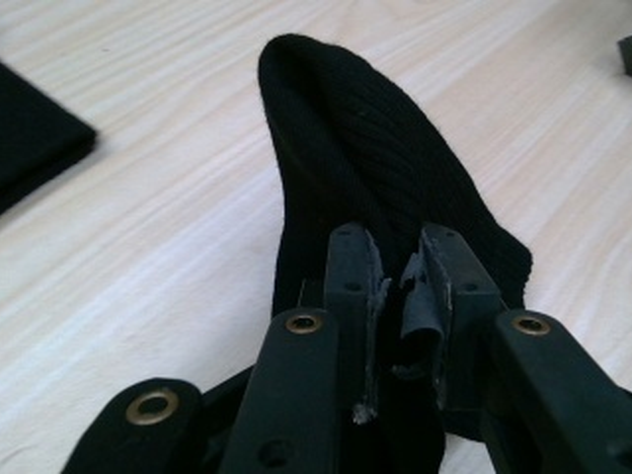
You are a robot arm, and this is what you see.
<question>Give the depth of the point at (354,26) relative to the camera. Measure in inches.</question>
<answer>9.3 inches.</answer>
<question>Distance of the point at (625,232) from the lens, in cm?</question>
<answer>18.0 centimetres.</answer>
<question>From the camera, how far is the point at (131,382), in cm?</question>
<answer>14.7 centimetres.</answer>
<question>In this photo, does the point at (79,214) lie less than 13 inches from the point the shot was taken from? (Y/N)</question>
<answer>Y.</answer>
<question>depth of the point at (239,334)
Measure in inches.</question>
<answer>6.1 inches.</answer>
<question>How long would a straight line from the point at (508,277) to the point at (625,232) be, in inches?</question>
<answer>3.2 inches.</answer>
